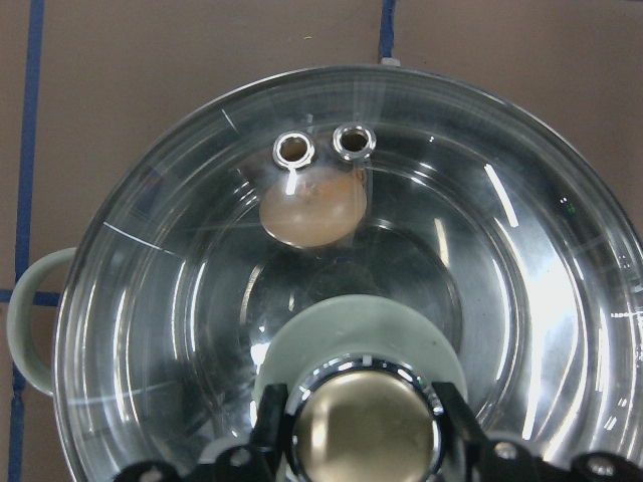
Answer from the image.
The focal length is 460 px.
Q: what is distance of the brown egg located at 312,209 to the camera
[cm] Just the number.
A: 26.1
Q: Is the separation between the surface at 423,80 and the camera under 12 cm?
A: No
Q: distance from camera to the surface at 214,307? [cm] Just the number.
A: 27.1
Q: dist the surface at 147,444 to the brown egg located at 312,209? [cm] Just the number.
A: 14.3
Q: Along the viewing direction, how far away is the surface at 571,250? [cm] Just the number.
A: 20.0
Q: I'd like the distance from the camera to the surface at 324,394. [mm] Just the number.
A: 130
